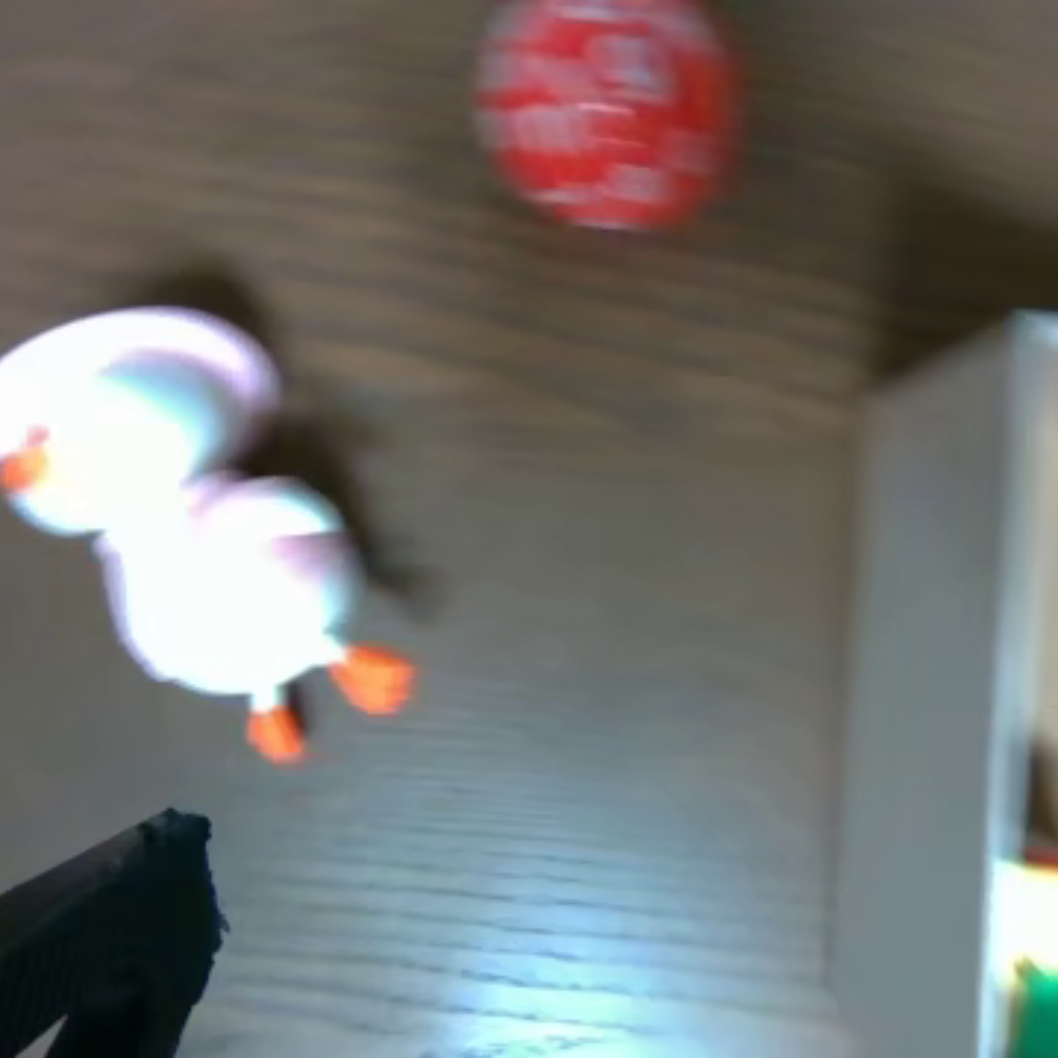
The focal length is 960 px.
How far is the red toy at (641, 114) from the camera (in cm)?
24.7
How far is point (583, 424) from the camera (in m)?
0.286
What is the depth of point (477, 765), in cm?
28.0
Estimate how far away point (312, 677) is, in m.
0.275
